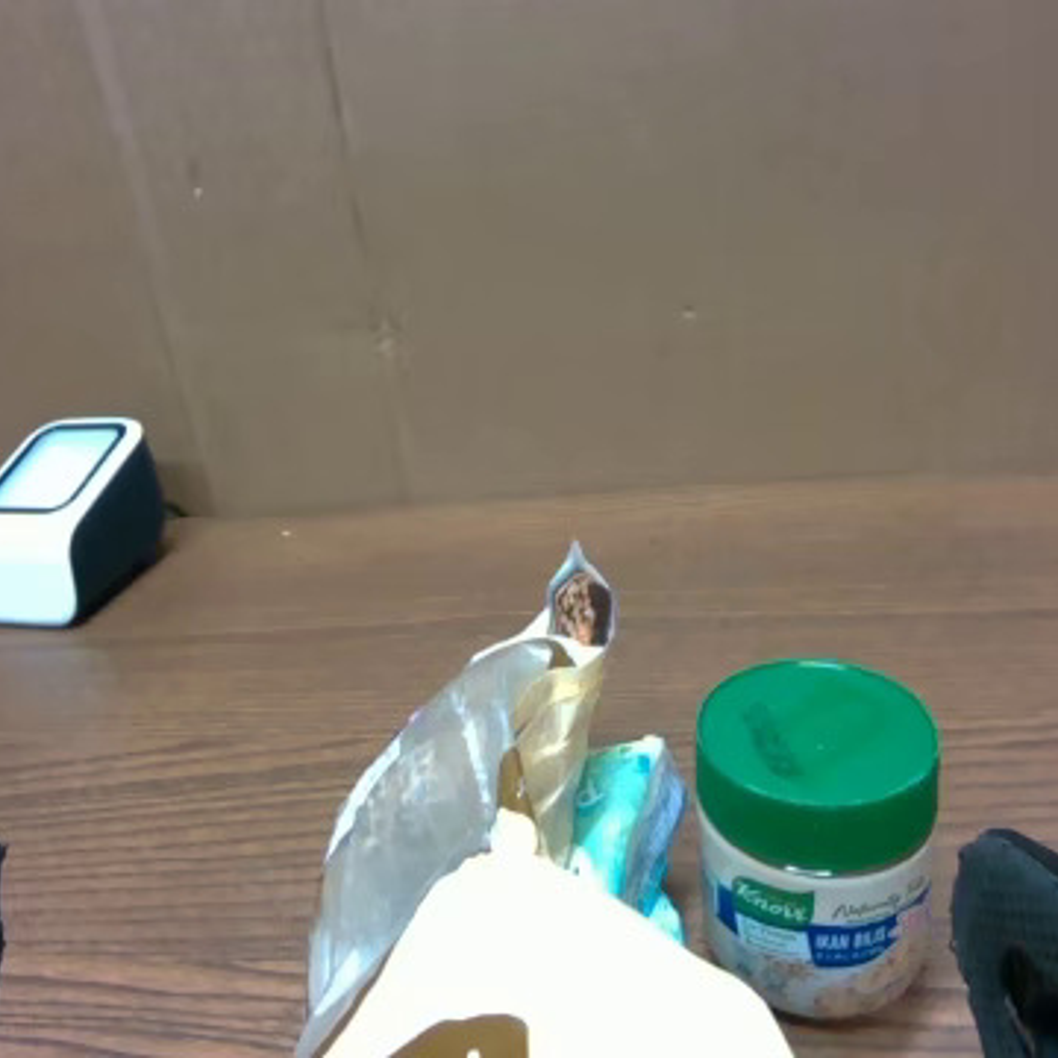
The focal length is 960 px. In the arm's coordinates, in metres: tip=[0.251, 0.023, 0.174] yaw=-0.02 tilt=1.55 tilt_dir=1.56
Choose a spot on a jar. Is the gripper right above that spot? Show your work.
Jar: pixel (818, 736)
Spot straight below the gripper: below the image
Gap right in the image ~ 0.074 m
Gap up in the image ~ 0.142 m
Image right, in the arm's axes = (cos(yaw), sin(yaw)) = (cos(-0.02), sin(-0.02)) = (1.000, -0.020)
Image up, in the arm's axes = (-sin(yaw), cos(yaw)) = (0.020, 1.000)
Move = gap right * image right + gap up * image up = 0.074 * (1.000, -0.020) + 0.142 * (0.020, 1.000) = (0.077, 0.141) m
Target = tip + move = (0.251, 0.023) + (0.077, 0.141) = (0.328, 0.164) m
Distance to move = sqrt(0.077**2 + 0.141**2) = 0.161 m
Lined up (within 0.02 m)? 0.161 >= 0.02, so no
